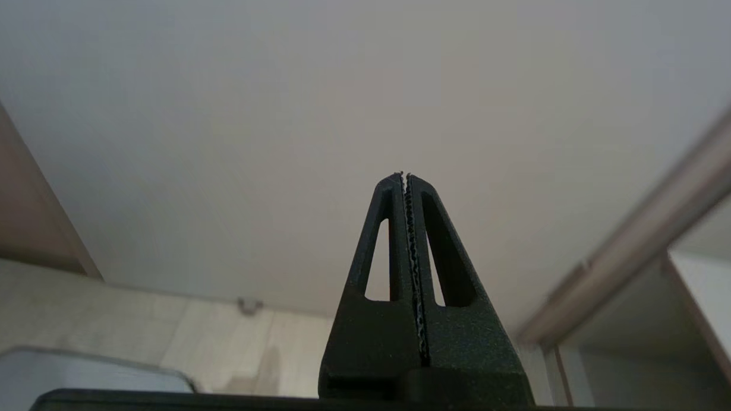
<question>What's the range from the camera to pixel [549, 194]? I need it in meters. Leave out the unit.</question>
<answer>0.544</answer>
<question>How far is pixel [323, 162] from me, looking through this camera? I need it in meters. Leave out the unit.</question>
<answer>0.543</answer>
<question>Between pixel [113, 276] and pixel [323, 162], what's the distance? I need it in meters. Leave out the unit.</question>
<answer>0.612</answer>
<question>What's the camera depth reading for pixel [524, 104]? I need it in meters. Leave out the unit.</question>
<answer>0.451</answer>
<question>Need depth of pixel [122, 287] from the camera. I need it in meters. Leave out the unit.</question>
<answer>0.837</answer>
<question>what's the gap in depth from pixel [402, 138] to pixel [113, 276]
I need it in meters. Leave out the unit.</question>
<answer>0.329</answer>
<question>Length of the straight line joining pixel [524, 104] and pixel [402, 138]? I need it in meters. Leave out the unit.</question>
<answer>0.153</answer>
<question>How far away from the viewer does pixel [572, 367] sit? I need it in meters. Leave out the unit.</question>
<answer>0.775</answer>
